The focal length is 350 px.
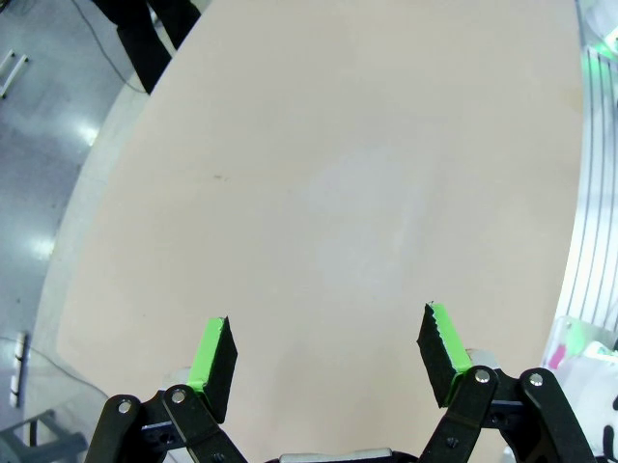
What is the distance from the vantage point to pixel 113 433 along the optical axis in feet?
0.244

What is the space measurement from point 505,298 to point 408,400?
0.154 m

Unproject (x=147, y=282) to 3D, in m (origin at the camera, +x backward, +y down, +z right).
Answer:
(-0.410, 0.058, -0.205)

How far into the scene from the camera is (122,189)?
444 mm

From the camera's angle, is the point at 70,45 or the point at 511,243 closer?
the point at 511,243

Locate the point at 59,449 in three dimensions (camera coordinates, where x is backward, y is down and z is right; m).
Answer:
(-1.167, 1.052, -1.229)

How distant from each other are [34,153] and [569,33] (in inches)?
98.78

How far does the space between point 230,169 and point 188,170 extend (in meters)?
0.059

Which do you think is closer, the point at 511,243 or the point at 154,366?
the point at 511,243

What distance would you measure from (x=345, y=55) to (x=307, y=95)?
81 mm

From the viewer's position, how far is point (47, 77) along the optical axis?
69.65 inches

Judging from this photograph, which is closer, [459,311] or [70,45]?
[459,311]

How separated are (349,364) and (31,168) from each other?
2.259m

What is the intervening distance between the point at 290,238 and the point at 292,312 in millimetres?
81

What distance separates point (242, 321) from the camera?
0.382 m

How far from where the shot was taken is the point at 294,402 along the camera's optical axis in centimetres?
35.6

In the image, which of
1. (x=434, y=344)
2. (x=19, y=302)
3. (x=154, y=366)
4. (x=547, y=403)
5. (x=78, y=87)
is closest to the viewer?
(x=547, y=403)

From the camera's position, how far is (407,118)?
397 mm

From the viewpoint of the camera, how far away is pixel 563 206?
1.140ft

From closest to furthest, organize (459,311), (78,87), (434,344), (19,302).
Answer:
(434,344)
(459,311)
(19,302)
(78,87)

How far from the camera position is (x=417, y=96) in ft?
1.313

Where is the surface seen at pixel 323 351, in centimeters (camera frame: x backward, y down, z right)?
(-36.2, 12.3, 1.6)

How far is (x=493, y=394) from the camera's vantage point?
85 millimetres
